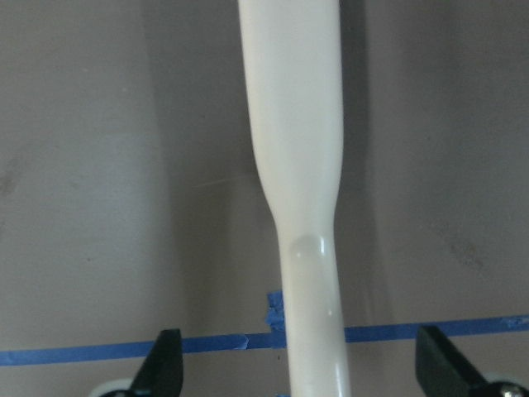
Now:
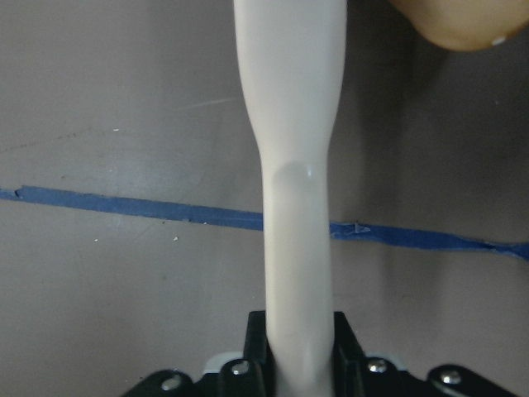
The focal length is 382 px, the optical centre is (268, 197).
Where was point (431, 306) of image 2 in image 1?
out of view
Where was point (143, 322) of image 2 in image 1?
out of view
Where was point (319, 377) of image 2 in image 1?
out of view
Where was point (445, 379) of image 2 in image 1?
on the gripper
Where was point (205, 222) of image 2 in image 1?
out of view
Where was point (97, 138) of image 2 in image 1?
out of view
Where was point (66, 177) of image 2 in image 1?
out of view
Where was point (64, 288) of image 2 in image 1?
out of view
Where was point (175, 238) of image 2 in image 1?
out of view
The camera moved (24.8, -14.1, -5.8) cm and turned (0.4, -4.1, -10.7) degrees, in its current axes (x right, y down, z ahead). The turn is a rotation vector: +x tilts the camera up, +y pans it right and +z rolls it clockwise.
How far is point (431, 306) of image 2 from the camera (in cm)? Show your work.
Match in image 1: out of view, so can't triangulate
Estimated depth ≈ 20.2 cm
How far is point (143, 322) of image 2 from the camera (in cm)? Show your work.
Match in image 1: out of view, so can't triangulate
Estimated depth ≈ 23.0 cm
